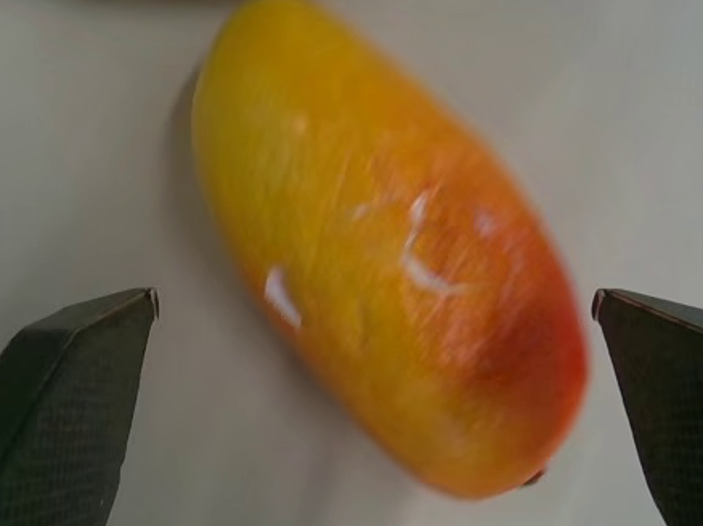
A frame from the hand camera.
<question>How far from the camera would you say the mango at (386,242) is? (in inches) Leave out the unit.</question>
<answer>4.3</answer>
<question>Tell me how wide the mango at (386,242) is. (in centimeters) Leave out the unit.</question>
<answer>5.3</answer>
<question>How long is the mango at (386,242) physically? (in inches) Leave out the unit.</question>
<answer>4.0</answer>
